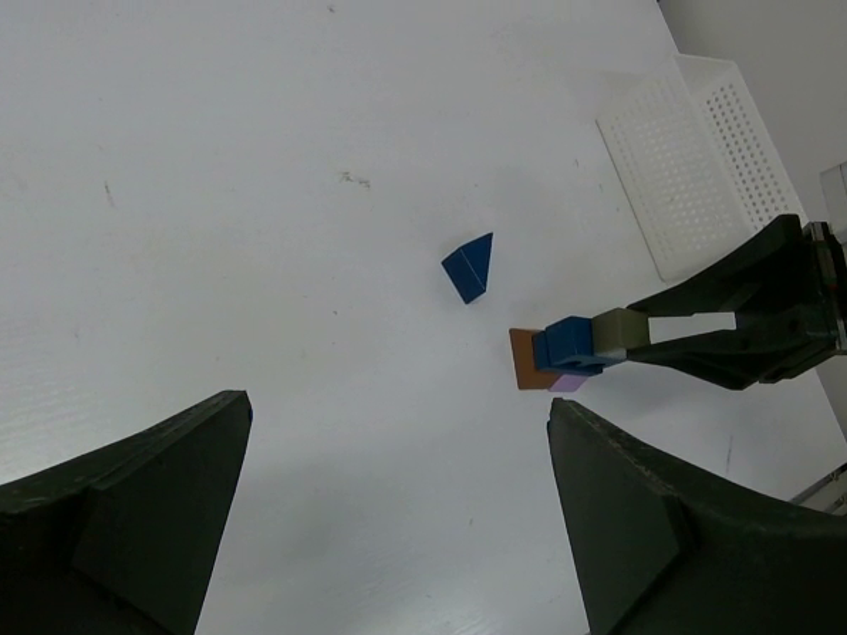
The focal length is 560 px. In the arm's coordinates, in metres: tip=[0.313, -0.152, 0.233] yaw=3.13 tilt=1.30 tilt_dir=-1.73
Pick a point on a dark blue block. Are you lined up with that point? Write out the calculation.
Dark blue block: pixel (466, 266)
Spot straight below the gripper: (233, 494)
Gap right in the picture ≈ 0.147 m
Gap up in the picture ≈ 0.179 m
Picture right, in the arm's axes = (cos(yaw), sin(yaw)) = (cos(3.13), sin(3.13)) = (-1.000, 0.012)
Picture up, in the arm's axes = (-sin(yaw), cos(yaw)) = (-0.012, -1.000)
Move = gap right × picture right + gap up × picture up = 0.147 × (-1.000, 0.012) + 0.179 × (-0.012, -1.000) = (-0.149, -0.177) m
Goal = tip + move = (0.313, -0.152) + (-0.149, -0.177) = (0.164, -0.329) m
Length of the move = √((-0.149)² + (-0.177)²) = 0.231 m
Lined up (within 0.02 m)? 0.231 ≥ 0.02, so no
